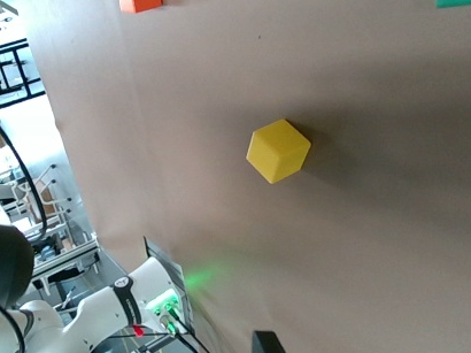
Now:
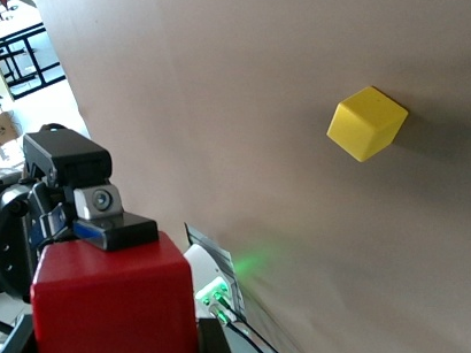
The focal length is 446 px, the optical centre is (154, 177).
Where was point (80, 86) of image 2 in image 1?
[57, 101]
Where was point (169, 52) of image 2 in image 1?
[131, 75]
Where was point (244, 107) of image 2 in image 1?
[190, 130]
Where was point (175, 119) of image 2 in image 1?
[136, 137]
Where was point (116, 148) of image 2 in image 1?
[86, 162]
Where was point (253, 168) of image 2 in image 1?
[198, 186]
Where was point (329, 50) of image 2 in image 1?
[252, 85]
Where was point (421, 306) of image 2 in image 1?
[328, 318]
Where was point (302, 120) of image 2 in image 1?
[235, 145]
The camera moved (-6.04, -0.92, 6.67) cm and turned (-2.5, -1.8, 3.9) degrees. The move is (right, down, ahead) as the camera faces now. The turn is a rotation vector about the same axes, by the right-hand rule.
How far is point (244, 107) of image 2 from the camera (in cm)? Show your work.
Same point in image 1: (190, 130)
Lens distortion: small
Without the rotation = (190, 130) rotated by (2.5, 1.8, -3.9) degrees = (200, 107)
Parallax in x = 200 − 244 = -44 px
Pixels from centre = 200 − 154 = 46 px
Depth = (focal length × move right − pixels from centre × move ahead) ÷ parallax = (446 × (-6.04) − 46 × 6.67) ÷ (-44) = (-2693.84 − 306.82) ÷ (-44) = -3000.66 ÷ (-44) = 68.2 cm
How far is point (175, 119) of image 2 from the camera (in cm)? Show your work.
Same point in image 1: (136, 137)
Lens distortion: small
Without the rotation = (136, 137) rotated by (2.5, 1.8, -3.9) degrees = (147, 118)
Parallax in x = 147 − 175 = -28 px
Pixels from centre = 147 − 154 = -7 px
Depth = (focal length × move right − pixels from centre × move ahead) ÷ parallax = (446 × (-6.04) − (-7) × 6.67) ÷ (-28) = (-2693.84 − (-46.69)) ÷ (-28) = -2647.15 ÷ (-28) = 94.5 cm
